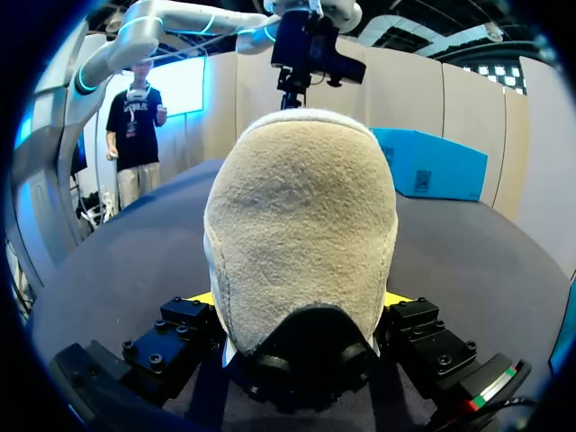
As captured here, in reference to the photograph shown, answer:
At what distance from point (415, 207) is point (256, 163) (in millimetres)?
330

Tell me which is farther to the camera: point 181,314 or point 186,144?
point 186,144

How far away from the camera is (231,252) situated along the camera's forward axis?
6.5 centimetres

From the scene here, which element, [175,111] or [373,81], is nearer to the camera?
[373,81]

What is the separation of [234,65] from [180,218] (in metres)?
2.018

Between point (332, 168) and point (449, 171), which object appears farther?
point (449, 171)

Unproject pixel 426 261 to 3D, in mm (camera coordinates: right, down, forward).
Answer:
(137, 44, 171)

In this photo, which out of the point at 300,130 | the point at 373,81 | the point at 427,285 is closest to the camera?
the point at 300,130

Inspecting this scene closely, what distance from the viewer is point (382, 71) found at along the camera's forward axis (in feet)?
4.133

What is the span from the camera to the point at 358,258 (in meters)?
0.065

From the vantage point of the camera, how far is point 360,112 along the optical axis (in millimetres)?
1502

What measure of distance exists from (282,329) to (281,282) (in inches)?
0.65

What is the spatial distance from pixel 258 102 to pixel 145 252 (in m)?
1.811

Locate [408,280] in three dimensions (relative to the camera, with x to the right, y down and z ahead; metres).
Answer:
(0.099, 0.054, 0.149)

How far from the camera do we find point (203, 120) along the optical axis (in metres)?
1.608

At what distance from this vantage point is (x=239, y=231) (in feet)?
0.210

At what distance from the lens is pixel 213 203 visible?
6.8 cm

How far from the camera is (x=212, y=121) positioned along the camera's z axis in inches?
64.46

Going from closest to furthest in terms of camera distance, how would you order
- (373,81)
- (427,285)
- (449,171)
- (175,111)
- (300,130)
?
1. (300,130)
2. (427,285)
3. (449,171)
4. (373,81)
5. (175,111)

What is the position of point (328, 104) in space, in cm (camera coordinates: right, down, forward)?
(25.4, -104.9, 146.2)

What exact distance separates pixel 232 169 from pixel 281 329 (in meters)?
0.059

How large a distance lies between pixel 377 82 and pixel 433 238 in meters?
1.830

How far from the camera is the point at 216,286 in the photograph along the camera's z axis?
0.225 feet
